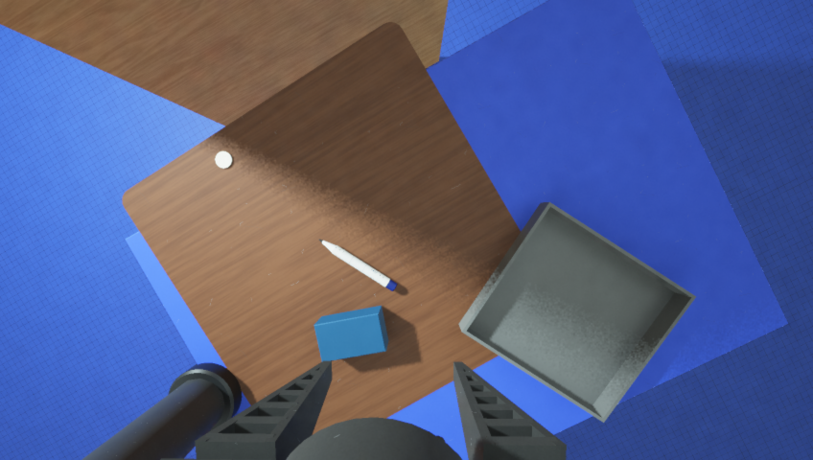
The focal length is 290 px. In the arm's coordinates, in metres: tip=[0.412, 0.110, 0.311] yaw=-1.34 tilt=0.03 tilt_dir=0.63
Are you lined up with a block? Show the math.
Block: pixel (352, 333)
Where the gripper would land: (406, 274)
Offset right in the image ≈ -0.066 m
Offset up in the image ≈ -0.068 m
Image right, in the arm's axes = (cos(yaw), sin(yaw)) = (cos(-1.34), sin(-1.34)) = (0.229, -0.973)
Image up, in the arm's axes = (-sin(yaw), cos(yaw)) = (0.973, 0.229)
Move = offset right × image right + offset up × image up = -0.066 × (0.229, -0.973) + (-0.068) × (0.973, 0.229) = (-0.081, 0.049) m
New position = tip + move = (0.412, 0.110) + (-0.081, 0.049) = (0.331, 0.159) m
Length of the move = √((-0.081)² + 0.049²) = 0.095 m
Lined up (within 0.02 m)? 0.095 ≥ 0.02, so no
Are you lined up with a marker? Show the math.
Marker: pixel (360, 265)
Where the gripper would land: (406, 274)
Offset right in the image ≈ -0.058 m
Offset up in the image ≈ 0.014 m
Image right, in the arm's axes = (cos(yaw), sin(yaw)) = (cos(-1.34), sin(-1.34)) = (0.229, -0.973)
Image up, in the arm's axes = (-sin(yaw), cos(yaw)) = (0.973, 0.229)
Move = offset right × image right + offset up × image up = -0.058 × (0.229, -0.973) + 0.014 × (0.973, 0.229) = (0.000, 0.060) m
New position = tip + move = (0.412, 0.110) + (0.000, 0.060) = (0.412, 0.170) m
Length of the move = √(0.000² + 0.060²) = 0.060 m
Lined up (within 0.02 m)? 0.060 ≥ 0.02, so no
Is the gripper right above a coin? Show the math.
Coin: pixel (223, 159)
Where the gripper would land: (406, 274)
Offset right in the image ≈ -0.237 m
Offset up in the image ≈ 0.152 m
Image right, in the arm's axes = (cos(yaw), sin(yaw)) = (cos(-1.34), sin(-1.34)) = (0.229, -0.973)
Image up, in the arm's axes = (-sin(yaw), cos(yaw)) = (0.973, 0.229)
Move = offset right × image right + offset up × image up = -0.237 × (0.229, -0.973) + 0.152 × (0.973, 0.229) = (0.094, 0.265) m
New position = tip + move = (0.412, 0.110) + (0.094, 0.265) = (0.506, 0.375) m
Length of the move = √(0.094² + 0.265²) = 0.281 m
Lined up (within 0.02 m)? 0.281 ≥ 0.02, so no
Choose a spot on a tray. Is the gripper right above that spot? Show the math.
Tray: pixel (575, 310)
Where the gripper would land: (406, 274)
Offset right in the image ≈ 0.219 m
Offset up in the image ≈ -0.047 m
Image right, in the arm's axes = (cos(yaw), sin(yaw)) = (cos(-1.34), sin(-1.34)) = (0.229, -0.973)
Image up, in the arm's axes = (-sin(yaw), cos(yaw)) = (0.973, 0.229)
Move = offset right × image right + offset up × image up = 0.219 × (0.229, -0.973) + (-0.047) × (0.973, 0.229) = (0.004, -0.224) m
New position = tip + move = (0.412, 0.110) + (0.004, -0.224) = (0.416, -0.114) m
Length of the move = √(0.004² + (-0.224)²) = 0.224 m
Lined up (within 0.02 m)? 0.224 ≥ 0.02, so no
